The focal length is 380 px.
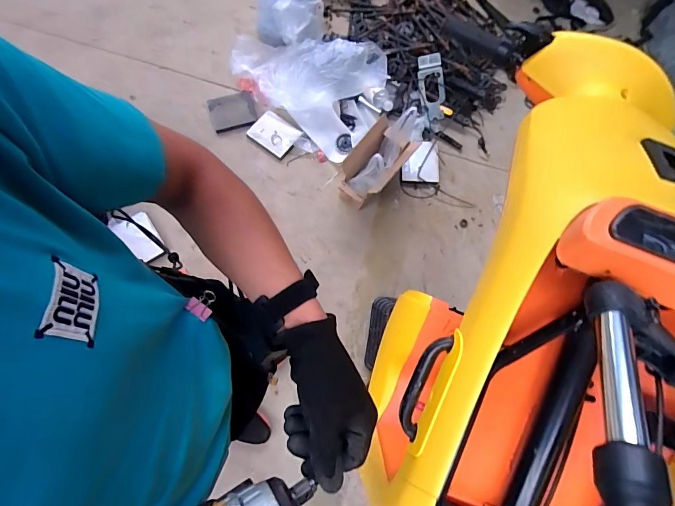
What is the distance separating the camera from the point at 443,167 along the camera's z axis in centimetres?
159.9

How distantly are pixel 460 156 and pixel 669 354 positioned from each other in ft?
4.43

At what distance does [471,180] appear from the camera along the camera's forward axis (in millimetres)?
1597

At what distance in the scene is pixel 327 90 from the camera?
1507 mm

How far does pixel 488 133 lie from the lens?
1.67 meters

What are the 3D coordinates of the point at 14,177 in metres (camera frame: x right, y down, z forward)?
(-0.170, -0.040, 0.201)

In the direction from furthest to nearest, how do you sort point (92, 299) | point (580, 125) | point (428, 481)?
point (580, 125), point (428, 481), point (92, 299)

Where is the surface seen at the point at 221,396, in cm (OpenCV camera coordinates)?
(-13.0, 16.1, 43.0)

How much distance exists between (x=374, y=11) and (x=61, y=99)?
1866 millimetres

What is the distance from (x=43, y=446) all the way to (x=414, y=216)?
1.44 meters

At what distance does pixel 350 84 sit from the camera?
148.3 cm

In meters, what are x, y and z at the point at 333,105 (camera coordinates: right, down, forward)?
(-0.016, -0.591, 1.533)

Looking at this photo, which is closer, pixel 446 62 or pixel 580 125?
pixel 580 125

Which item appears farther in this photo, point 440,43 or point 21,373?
point 440,43

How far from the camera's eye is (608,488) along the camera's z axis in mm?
258

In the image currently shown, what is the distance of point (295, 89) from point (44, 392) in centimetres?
153.0

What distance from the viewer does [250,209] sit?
37.2 cm

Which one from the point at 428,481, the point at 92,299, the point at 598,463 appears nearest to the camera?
the point at 92,299

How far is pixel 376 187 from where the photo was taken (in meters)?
1.31

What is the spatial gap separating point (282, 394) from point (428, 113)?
49.53 inches

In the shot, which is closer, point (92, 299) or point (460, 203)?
point (92, 299)

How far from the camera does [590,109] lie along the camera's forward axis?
1.830 ft

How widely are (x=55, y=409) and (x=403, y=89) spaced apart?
5.457ft
